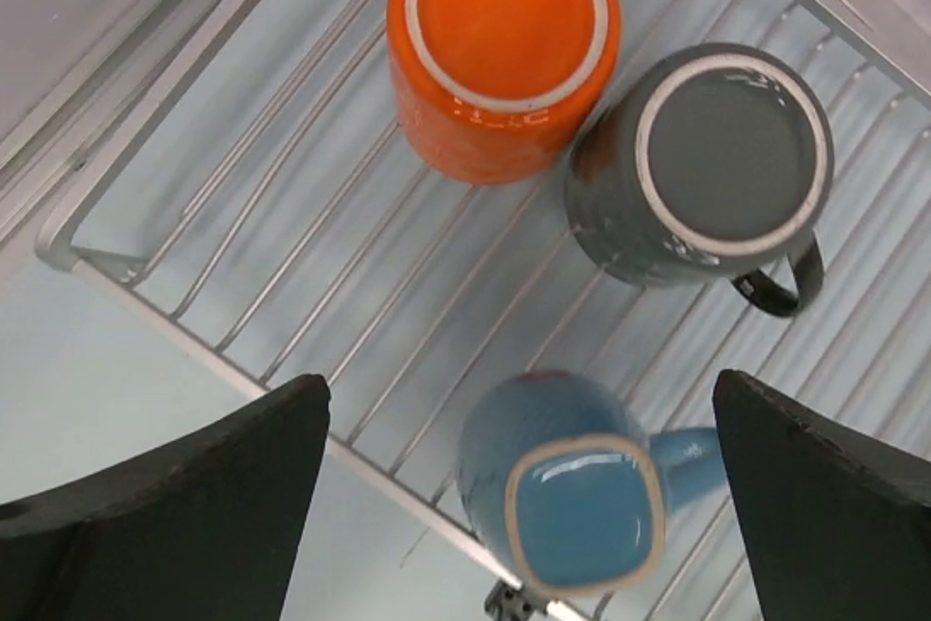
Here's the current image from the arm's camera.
Q1. Which item is farther from the fingertips of the robot's gripper, the orange mug at pixel x=501, y=11 or the light blue cup at pixel x=569, y=492?
Options: the orange mug | the light blue cup
A1. the orange mug

Q2. If you compare how far the dish rack at pixel x=259, y=211 and the dark grey mug at pixel x=702, y=177 are from the gripper's fingertips, which one is farther?
Options: the dish rack | the dark grey mug
A2. the dish rack

